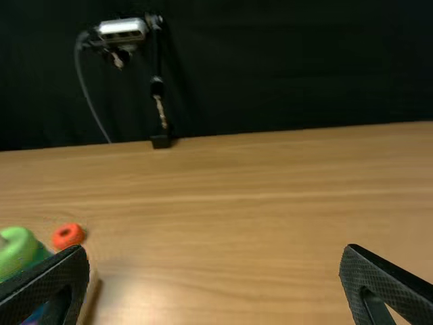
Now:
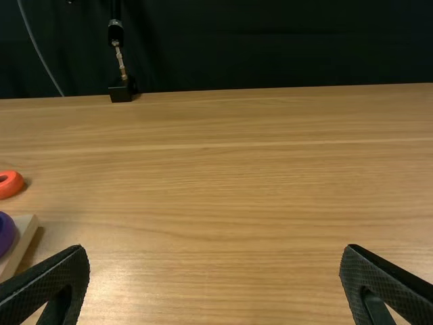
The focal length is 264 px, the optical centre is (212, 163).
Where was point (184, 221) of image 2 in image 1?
[226, 278]
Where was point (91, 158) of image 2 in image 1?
[139, 209]
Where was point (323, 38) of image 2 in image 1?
[353, 79]
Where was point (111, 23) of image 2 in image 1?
[153, 79]
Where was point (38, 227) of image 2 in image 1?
[98, 281]
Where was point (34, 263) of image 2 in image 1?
[97, 316]
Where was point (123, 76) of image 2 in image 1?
[163, 124]
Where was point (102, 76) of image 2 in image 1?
[143, 121]
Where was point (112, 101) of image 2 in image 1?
[154, 148]
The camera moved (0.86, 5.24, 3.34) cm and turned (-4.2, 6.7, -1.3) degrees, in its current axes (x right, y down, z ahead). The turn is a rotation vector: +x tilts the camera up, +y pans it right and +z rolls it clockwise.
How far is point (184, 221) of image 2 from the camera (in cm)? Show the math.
In image 1: (226, 278)
Lens distortion: small
With the camera's turn undone = (226, 278) rotated by (4.2, -6.7, 1.3) degrees = (193, 256)
Shift in y = 256 − 221 = 35 px
Pixels from centre = 256 − 163 = 93 px
Depth = (focal length × move down − pixels from centre × move ahead) / shift = (264 × 5.24 − 93 × 3.34) / 35 = (1383.36 − 310.62) / 35 = 1072.74 / 35 = 30.6 cm
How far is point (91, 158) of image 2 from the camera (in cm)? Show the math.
In image 1: (139, 209)
Lens distortion: small
With the camera's turn undone = (139, 209) rotated by (4.2, -6.7, 1.3) degrees = (105, 189)
Shift in y = 189 − 158 = 31 px
Pixels from centre = 189 − 163 = 26 px
Depth = (focal length × move down − pixels from centre × move ahead) / shift = (264 × 5.24 − 26 × 3.34) / 31 = (1383.36 − 86.84) / 31 = 1296.52 / 31 = 41.8 cm
